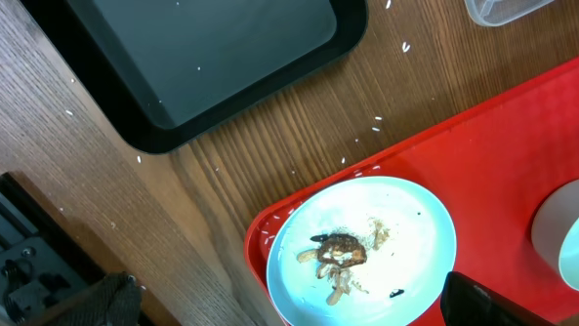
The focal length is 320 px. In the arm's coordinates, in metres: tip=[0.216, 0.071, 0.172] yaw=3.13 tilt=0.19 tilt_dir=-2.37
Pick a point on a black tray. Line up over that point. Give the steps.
Black tray: at (156, 125)
Where the gripper would land: (260, 146)
Offset right in the image ~ -0.082 m
Offset up in the image ~ 0.020 m
Image right, in the arm's axes = (cos(yaw), sin(yaw)) = (cos(3.13), sin(3.13)) = (-1.000, 0.012)
Image up, in the arm's axes = (-sin(yaw), cos(yaw)) = (-0.012, -1.000)
Move = offset right * image right + offset up * image up = -0.082 * (-1.000, 0.012) + 0.020 * (-0.012, -1.000) = (0.082, -0.021) m
Goal = tip + move = (0.216, 0.071) + (0.082, -0.021) = (0.298, 0.050) m
Distance to move = sqrt(0.082**2 + (-0.021)**2) = 0.085 m
Lined up before moving (within 0.02 m)? 0.085 >= 0.02, so no
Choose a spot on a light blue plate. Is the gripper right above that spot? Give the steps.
Light blue plate: at (364, 317)
Where the gripper would land: (260, 146)
Offset right in the image ~ 0.105 m
Offset up in the image ~ -0.188 m
Image right, in the arm's axes = (cos(yaw), sin(yaw)) = (cos(3.13), sin(3.13)) = (-1.000, 0.012)
Image up, in the arm's axes = (-sin(yaw), cos(yaw)) = (-0.012, -1.000)
Move = offset right * image right + offset up * image up = 0.105 * (-1.000, 0.012) + (-0.188) * (-0.012, -1.000) = (-0.103, 0.189) m
Goal = tip + move = (0.216, 0.071) + (-0.103, 0.189) = (0.113, 0.260) m
Distance to move = sqrt((-0.103)**2 + 0.189**2) = 0.215 m
Lined up (within 0.02 m)? 0.215 >= 0.02, so no
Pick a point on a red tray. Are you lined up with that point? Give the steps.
Red tray: at (516, 146)
Where the gripper would land: (260, 146)
Offset right in the image ~ 0.244 m
Offset up in the image ~ -0.005 m
Image right, in the arm's axes = (cos(yaw), sin(yaw)) = (cos(3.13), sin(3.13)) = (-1.000, 0.012)
Image up, in the arm's axes = (-sin(yaw), cos(yaw)) = (-0.012, -1.000)
Move = offset right * image right + offset up * image up = 0.244 * (-1.000, 0.012) + (-0.005) * (-0.012, -1.000) = (-0.244, 0.008) m
Goal = tip + move = (0.216, 0.071) + (-0.244, 0.008) = (-0.028, 0.079) m
Distance to move = sqrt((-0.244)**2 + 0.008**2) = 0.244 m
Lined up (within 0.02 m)? 0.244 >= 0.02, so no
